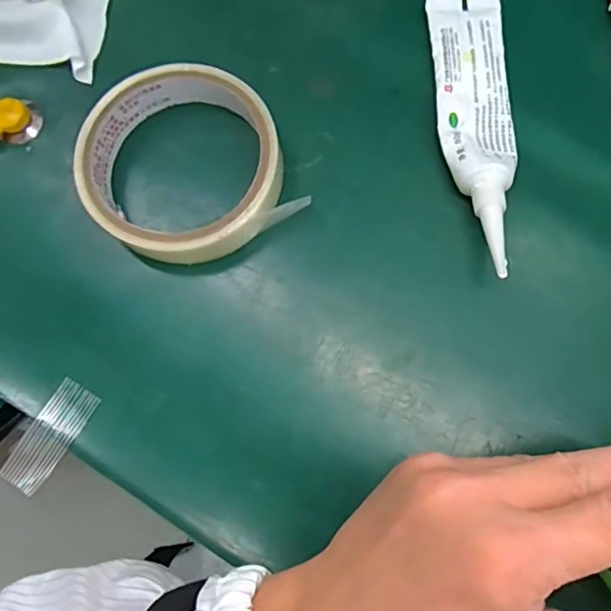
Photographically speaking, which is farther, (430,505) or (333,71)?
(333,71)

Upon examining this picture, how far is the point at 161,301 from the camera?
0.914 feet

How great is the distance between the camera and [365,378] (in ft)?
0.85

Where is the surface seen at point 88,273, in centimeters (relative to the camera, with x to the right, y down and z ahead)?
(-10.0, -1.5, 28.6)

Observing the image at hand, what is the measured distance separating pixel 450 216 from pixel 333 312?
0.238 ft

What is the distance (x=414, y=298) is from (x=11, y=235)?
19.7 cm

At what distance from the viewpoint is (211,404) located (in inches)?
10.23

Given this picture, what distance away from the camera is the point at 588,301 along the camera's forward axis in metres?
0.26

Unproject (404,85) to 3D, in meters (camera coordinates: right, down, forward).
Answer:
(0.052, -0.112, 0.287)

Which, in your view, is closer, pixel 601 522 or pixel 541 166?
pixel 601 522

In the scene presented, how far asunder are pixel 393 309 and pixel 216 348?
0.273 ft

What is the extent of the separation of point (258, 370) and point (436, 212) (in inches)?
4.41

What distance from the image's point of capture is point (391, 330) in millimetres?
263

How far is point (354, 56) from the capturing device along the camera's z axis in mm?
296

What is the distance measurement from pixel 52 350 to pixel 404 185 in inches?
7.12

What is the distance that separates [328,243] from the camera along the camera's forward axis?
276 millimetres

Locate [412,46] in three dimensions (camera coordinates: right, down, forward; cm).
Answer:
(5.7, -13.4, 29.1)

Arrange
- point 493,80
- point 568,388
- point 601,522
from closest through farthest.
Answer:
point 601,522 → point 568,388 → point 493,80

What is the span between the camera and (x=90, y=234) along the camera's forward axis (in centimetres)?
29.1

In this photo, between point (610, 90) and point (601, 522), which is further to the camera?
point (610, 90)

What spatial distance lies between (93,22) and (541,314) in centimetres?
27.2

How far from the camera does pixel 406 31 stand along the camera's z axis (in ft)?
0.97

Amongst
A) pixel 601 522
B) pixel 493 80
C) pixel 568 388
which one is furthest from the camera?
pixel 493 80
